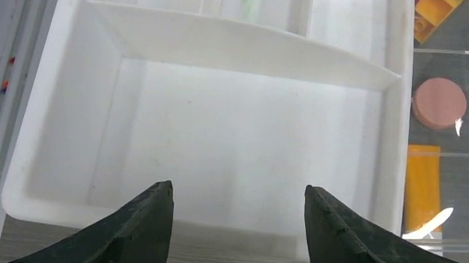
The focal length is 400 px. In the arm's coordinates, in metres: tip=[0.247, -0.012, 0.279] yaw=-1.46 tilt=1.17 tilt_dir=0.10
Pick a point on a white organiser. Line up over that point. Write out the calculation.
White organiser: at (223, 78)
Where the gripper would land: (237, 213)
Error right in the picture ≈ -0.008 m
Error up in the picture ≈ 0.075 m
Picture right, in the arm's axes = (cos(yaw), sin(yaw)) = (cos(-1.46), sin(-1.46)) = (0.111, -0.994)
Picture up, in the arm's axes = (-sin(yaw), cos(yaw)) = (0.994, 0.111)
Move = error right × picture right + error up × picture up = -0.008 × (0.111, -0.994) + 0.075 × (0.994, 0.111) = (0.074, 0.016) m
Target = tip + move = (0.247, -0.012) + (0.074, 0.016) = (0.321, 0.004) m
Distance to move = √(0.074² + 0.016²) = 0.076 m
Lined up before moving (within 0.02 m)? 0.076 ≥ 0.02, so no
